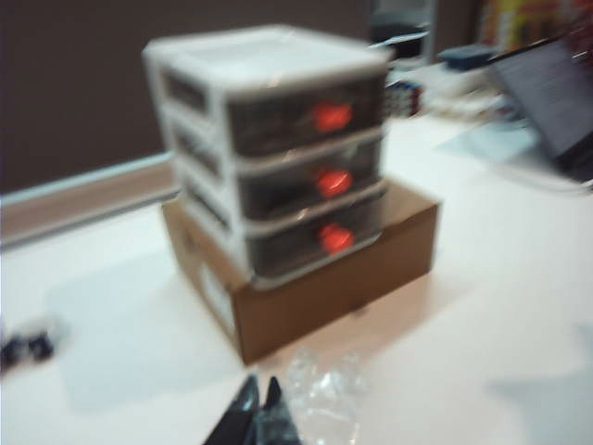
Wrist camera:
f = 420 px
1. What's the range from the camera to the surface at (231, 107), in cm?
24.6
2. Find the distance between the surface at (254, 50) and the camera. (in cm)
30.3
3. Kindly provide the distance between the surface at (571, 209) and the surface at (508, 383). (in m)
0.326
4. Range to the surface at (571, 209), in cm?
56.2
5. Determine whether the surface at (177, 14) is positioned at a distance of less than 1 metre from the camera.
yes
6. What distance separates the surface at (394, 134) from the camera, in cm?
79.3
